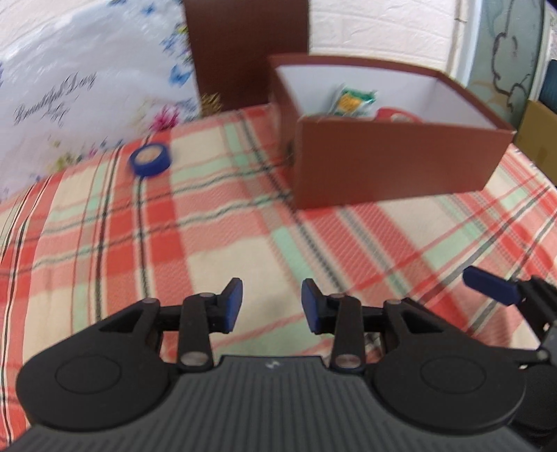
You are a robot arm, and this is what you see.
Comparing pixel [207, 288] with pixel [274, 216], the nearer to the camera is pixel [207, 288].
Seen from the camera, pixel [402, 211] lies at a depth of 24 cm.
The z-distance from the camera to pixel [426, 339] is 6 cm.
